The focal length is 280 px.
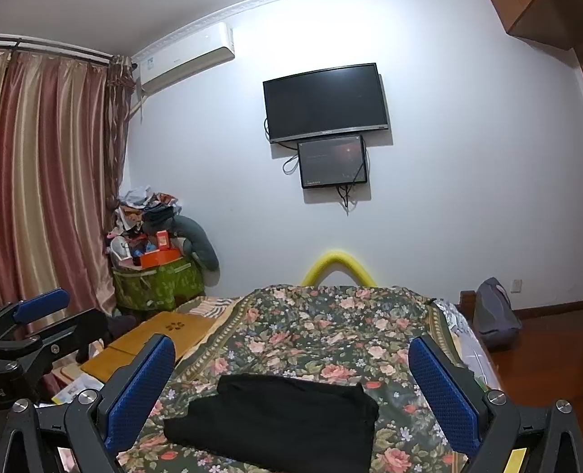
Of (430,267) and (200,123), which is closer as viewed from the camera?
(430,267)

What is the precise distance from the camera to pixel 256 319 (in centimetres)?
93.9

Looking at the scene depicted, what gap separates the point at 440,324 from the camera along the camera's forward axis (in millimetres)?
745

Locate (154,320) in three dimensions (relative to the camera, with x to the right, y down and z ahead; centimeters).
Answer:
(-59.0, 35.1, 105.9)

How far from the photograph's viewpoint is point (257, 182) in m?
1.834

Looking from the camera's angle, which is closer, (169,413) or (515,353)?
(169,413)

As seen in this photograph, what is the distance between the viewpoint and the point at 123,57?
5.859 feet

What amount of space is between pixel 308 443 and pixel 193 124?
209.6cm

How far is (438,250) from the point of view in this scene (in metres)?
1.571

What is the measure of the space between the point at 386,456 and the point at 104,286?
2.056 metres

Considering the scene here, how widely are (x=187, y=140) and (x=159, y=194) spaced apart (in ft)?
1.530

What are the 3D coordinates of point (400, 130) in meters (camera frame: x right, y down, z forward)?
(0.653, -0.654, 1.519)

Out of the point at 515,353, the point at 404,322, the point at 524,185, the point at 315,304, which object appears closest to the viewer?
the point at 404,322

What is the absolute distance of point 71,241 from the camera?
145.1 centimetres

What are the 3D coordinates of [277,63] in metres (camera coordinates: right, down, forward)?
(-0.090, -1.187, 1.646)

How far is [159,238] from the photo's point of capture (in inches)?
67.42

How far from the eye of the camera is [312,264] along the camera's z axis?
1.817 meters

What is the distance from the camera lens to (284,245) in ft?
6.078

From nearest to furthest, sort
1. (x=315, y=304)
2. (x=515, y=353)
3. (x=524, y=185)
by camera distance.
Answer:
1. (x=315, y=304)
2. (x=515, y=353)
3. (x=524, y=185)

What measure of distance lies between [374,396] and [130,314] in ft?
6.300

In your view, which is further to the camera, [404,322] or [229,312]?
[229,312]

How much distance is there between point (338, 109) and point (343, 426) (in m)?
1.594

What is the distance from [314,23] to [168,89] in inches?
49.23
